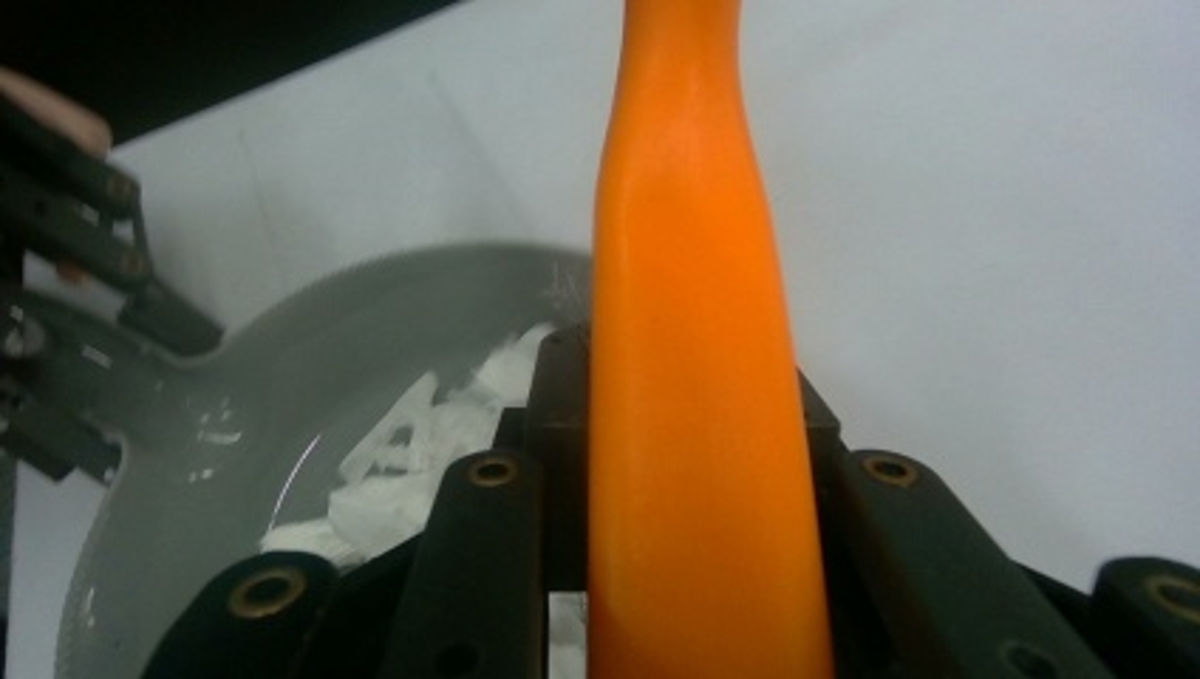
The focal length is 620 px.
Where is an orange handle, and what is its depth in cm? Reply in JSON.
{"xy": [706, 604], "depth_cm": 6.3}
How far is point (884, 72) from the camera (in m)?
0.243
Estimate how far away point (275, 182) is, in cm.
26.8
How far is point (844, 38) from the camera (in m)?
0.257
